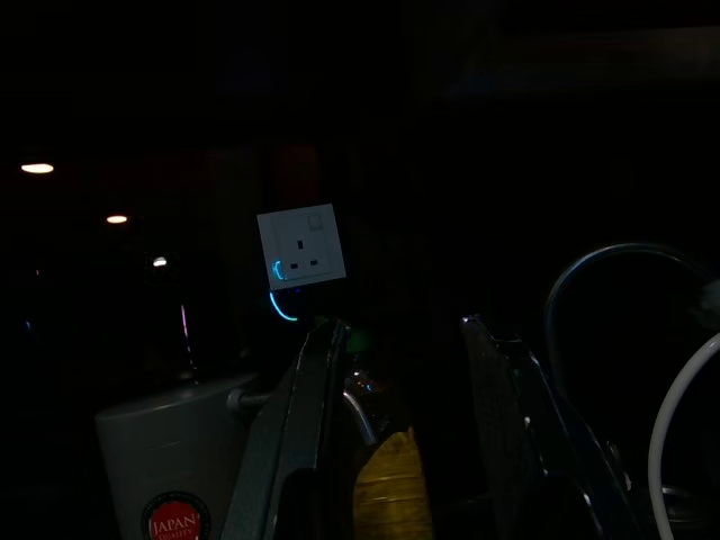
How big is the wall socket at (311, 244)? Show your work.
Real size ~ 8.3 cm
Endpoints: (264, 253), (339, 239)
Apparent size = sqrt((339 - 264)**2 + (253 - 239)**2) = 76 px
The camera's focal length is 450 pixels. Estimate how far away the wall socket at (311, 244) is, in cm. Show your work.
Depth = focal length * real size / apparent size = 450 * 8.3 / 76 = 49.1 cm
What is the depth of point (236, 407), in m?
0.344
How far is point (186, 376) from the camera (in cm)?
47.4
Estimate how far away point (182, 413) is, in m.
0.333
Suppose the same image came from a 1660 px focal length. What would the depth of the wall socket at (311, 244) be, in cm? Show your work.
Depth = focal length * real size / apparent size = 1660 * 8.3 / 76 = 181.3 cm
